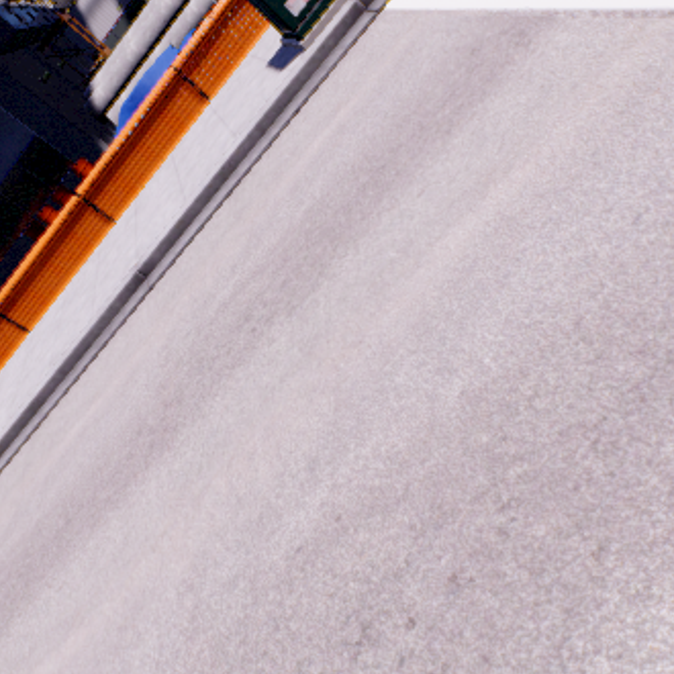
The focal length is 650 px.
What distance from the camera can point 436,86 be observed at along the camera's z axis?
631 centimetres

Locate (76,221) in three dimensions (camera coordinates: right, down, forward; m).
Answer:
(-5.67, -2.50, 13.50)

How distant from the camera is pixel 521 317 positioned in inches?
149

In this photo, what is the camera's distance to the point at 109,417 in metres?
7.86

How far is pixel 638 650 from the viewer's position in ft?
8.07

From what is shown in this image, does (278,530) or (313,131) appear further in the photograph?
(313,131)

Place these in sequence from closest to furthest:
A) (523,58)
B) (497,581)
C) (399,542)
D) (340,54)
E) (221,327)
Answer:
(497,581), (399,542), (523,58), (221,327), (340,54)

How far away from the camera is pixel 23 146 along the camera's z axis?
19723mm

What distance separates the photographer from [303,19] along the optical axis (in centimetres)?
950

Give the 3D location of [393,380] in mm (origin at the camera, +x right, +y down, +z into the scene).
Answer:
(331, 281, 4282)

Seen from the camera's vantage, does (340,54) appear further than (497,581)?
Yes

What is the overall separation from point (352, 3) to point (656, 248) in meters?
7.21

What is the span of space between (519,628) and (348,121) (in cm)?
600

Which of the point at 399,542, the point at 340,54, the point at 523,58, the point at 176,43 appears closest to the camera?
the point at 399,542

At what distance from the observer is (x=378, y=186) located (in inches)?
236

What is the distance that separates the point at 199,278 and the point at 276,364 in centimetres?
322

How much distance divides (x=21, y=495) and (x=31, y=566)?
2069 millimetres

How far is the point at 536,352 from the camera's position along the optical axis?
11.7 feet

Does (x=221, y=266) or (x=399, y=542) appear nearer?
(x=399, y=542)

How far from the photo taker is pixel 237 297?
22.9ft

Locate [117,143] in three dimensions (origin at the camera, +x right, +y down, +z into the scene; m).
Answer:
(-4.59, -4.00, 13.03)

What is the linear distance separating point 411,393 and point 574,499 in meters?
1.32

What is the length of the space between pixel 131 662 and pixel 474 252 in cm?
376
